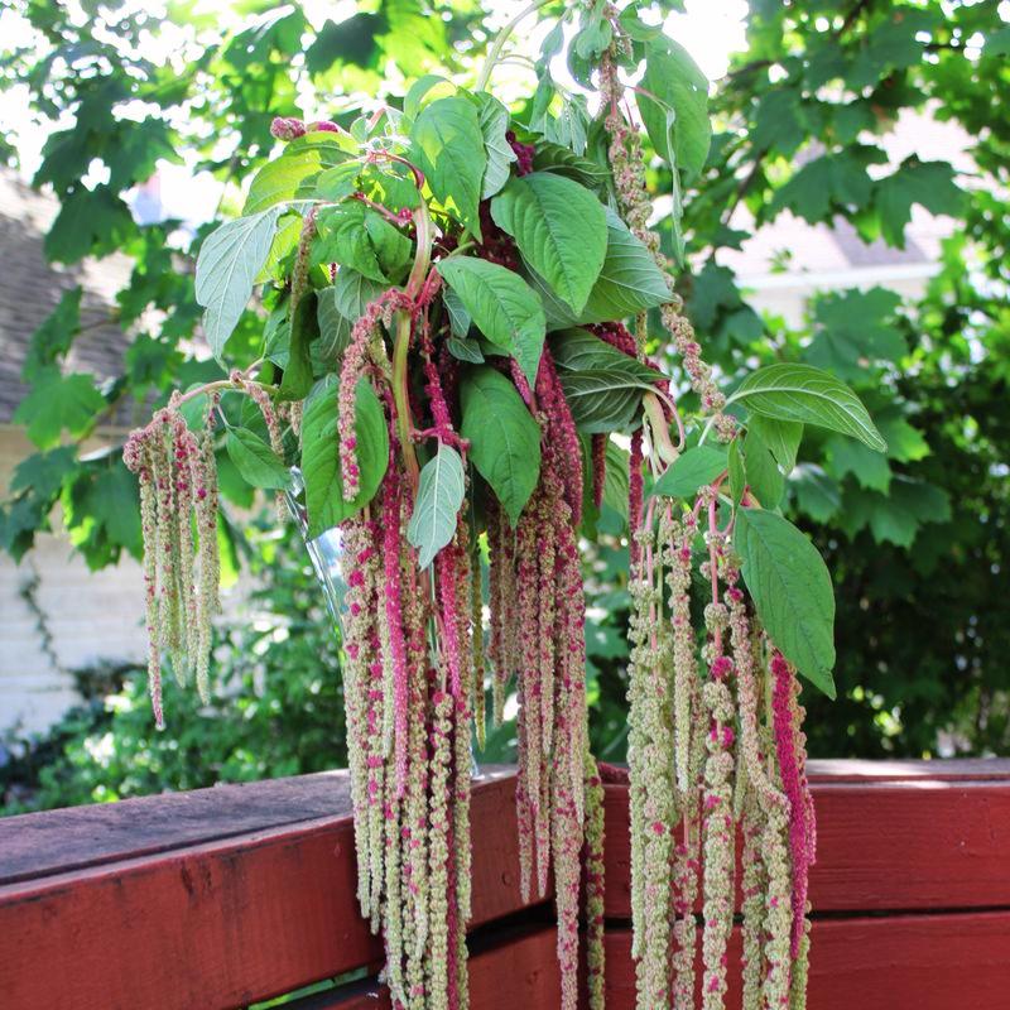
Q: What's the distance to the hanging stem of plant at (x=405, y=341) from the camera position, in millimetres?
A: approx. 1095mm
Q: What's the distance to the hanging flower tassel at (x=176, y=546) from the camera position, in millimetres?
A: approx. 1117mm
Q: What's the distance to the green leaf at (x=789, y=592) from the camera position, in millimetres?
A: approx. 1035mm
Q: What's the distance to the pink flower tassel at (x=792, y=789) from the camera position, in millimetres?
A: approx. 1062mm
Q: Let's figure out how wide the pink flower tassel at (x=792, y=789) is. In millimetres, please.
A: approx. 13mm
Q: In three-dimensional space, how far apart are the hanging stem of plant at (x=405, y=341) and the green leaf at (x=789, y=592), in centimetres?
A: approx. 27.6cm
